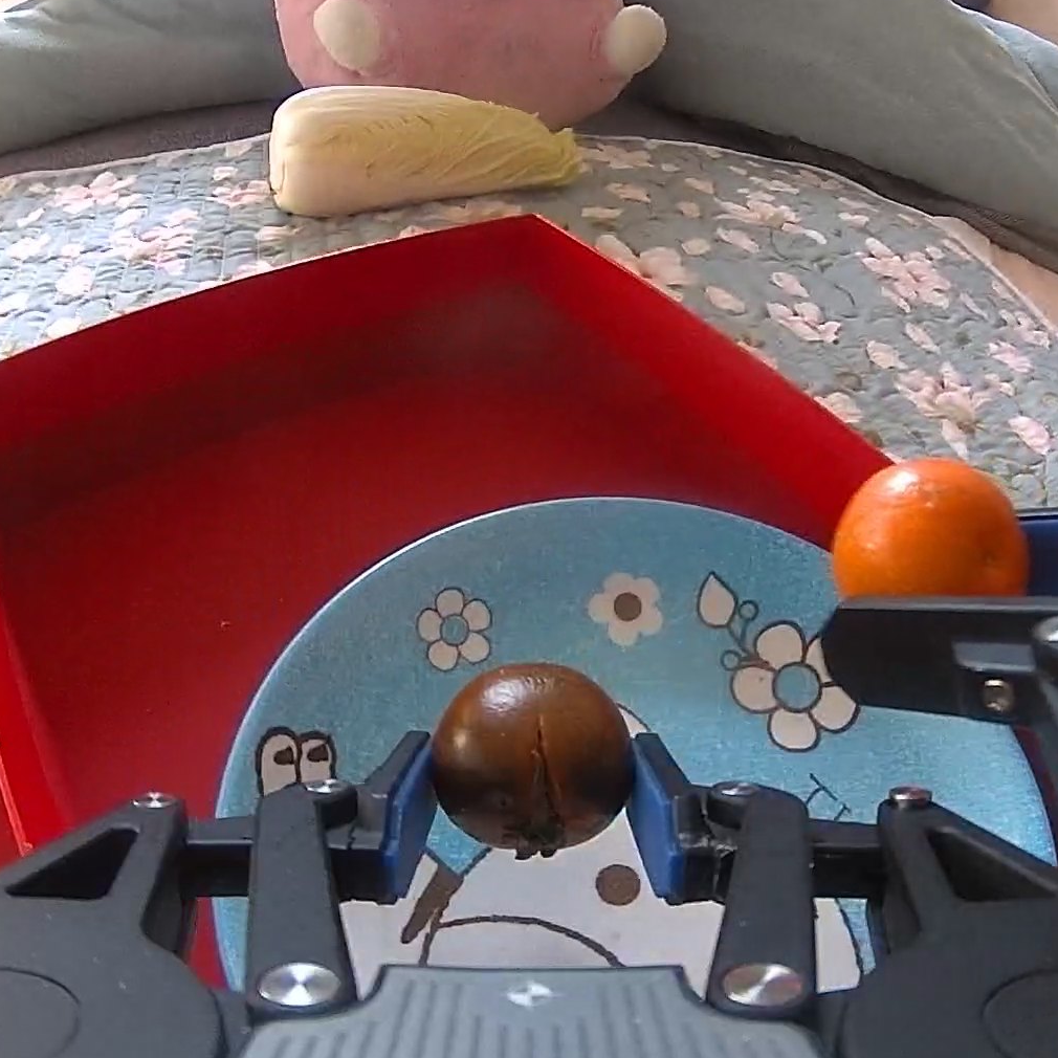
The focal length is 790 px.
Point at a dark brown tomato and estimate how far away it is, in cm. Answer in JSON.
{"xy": [529, 754], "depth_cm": 13.2}
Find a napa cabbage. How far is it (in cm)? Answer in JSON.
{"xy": [418, 150], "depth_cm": 41.9}
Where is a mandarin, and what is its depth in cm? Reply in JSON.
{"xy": [929, 530], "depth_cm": 12.1}
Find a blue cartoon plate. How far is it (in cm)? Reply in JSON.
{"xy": [637, 601], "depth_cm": 23.0}
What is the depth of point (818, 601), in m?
0.222
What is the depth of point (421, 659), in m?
0.206
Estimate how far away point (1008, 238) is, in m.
0.593
